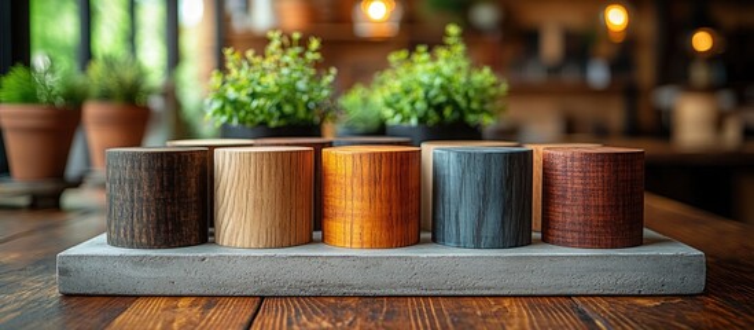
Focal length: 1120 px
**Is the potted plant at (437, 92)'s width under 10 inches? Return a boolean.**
true

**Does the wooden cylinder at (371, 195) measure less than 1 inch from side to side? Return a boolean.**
false

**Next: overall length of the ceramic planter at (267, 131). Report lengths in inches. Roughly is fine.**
4 inches

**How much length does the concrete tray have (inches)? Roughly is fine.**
17 inches

